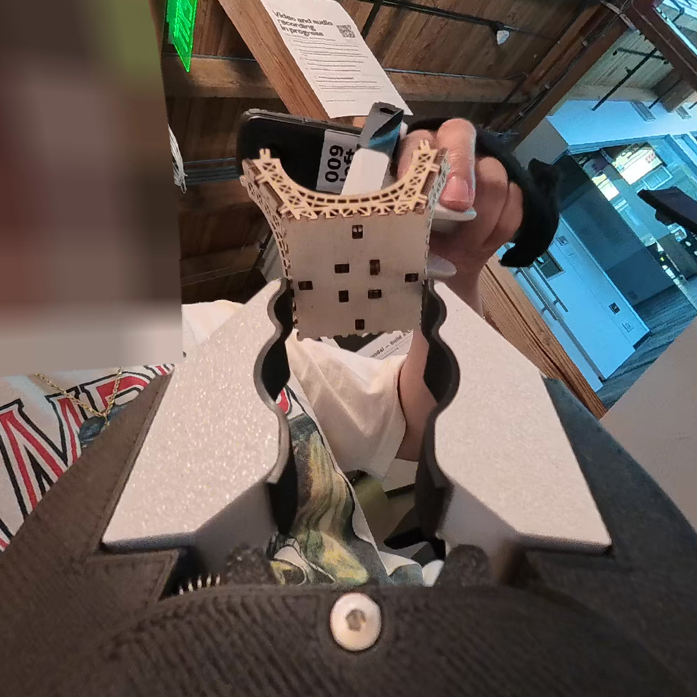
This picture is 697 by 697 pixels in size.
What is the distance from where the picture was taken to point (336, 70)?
1058 mm

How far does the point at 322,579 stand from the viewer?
312 mm

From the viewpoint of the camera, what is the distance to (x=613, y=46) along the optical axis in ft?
13.932

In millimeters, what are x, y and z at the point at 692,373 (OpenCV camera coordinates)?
(310, 20, 382)

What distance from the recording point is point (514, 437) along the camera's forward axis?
0.256ft

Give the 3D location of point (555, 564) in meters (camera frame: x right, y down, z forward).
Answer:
(0.029, 0.029, 0.061)

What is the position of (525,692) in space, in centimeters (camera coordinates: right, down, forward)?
(1.8, 3.5, 4.6)

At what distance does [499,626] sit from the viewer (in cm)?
5.1

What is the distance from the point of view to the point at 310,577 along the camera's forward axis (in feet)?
1.015

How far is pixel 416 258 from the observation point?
13.5cm

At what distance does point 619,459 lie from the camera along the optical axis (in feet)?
0.243

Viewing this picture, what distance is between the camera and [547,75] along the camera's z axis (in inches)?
184.38
